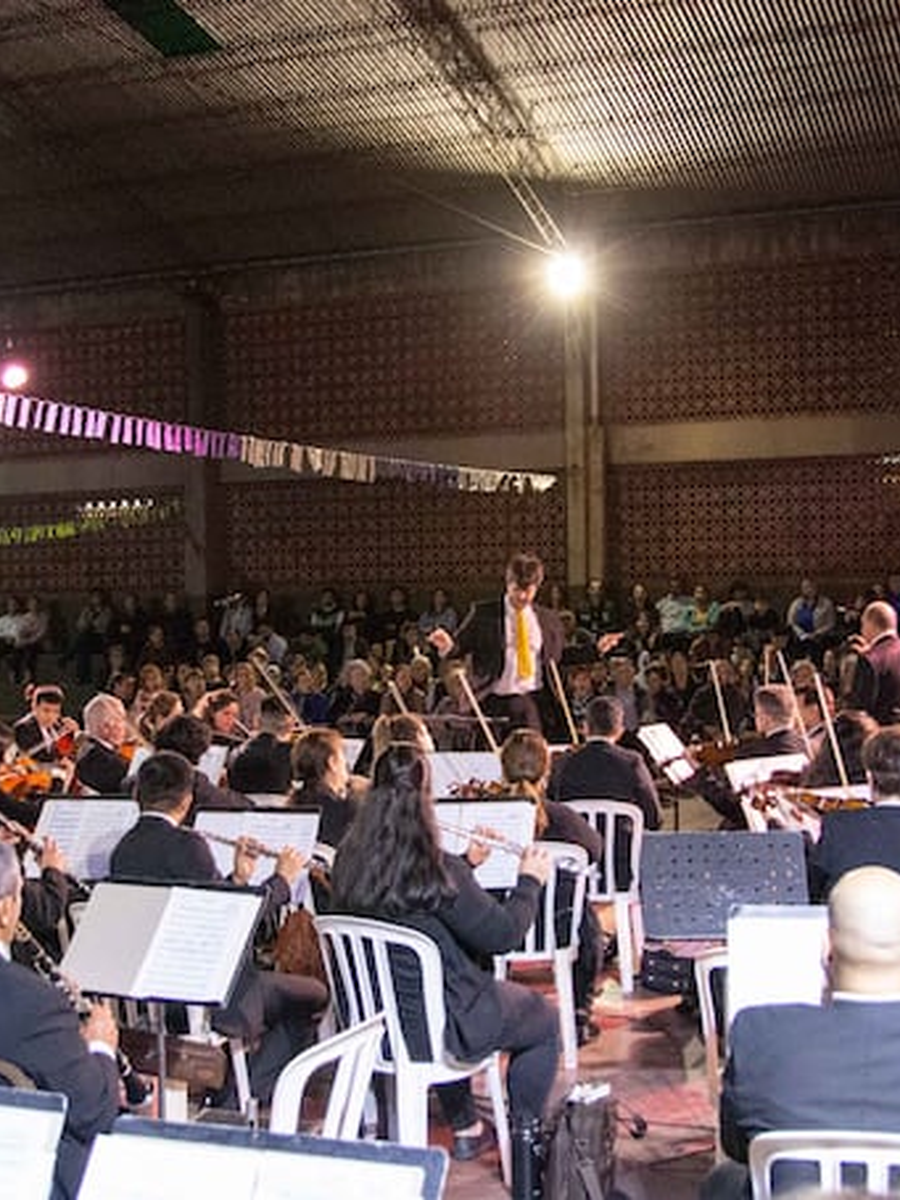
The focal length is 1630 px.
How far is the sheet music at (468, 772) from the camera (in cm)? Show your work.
Endpoints: (430, 776), (501, 766)
Actual span ≈ 36.1 cm
Apparent span = √((501 - 430)² + (776 - 766)²) = 72 px
Distance = focal length · actual span / apparent span = 1630 · 36.1 / 72 = 817.3 cm
